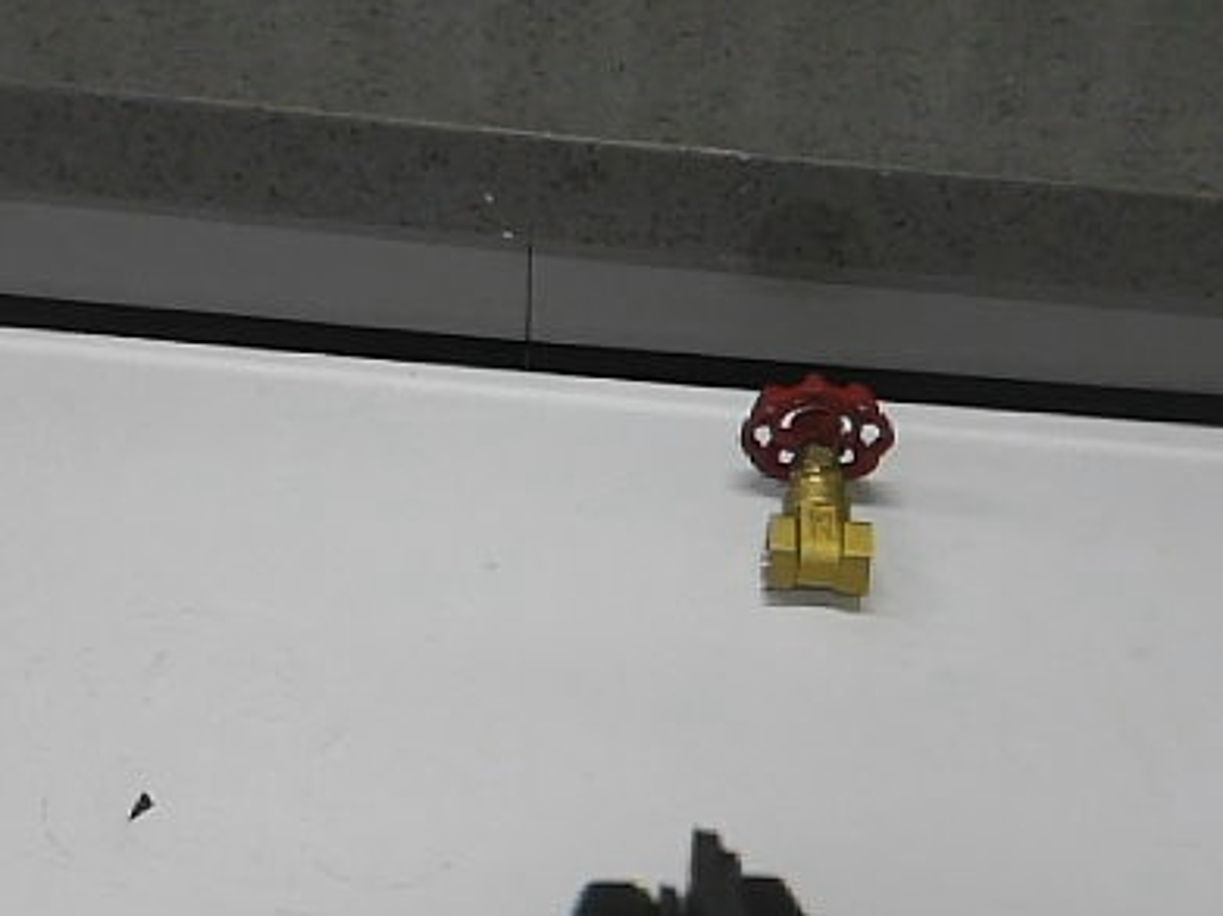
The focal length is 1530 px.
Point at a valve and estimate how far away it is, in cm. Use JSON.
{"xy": [817, 432], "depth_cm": 52.7}
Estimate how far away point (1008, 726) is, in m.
0.47
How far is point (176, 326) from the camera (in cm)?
59.3
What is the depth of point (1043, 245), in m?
0.55
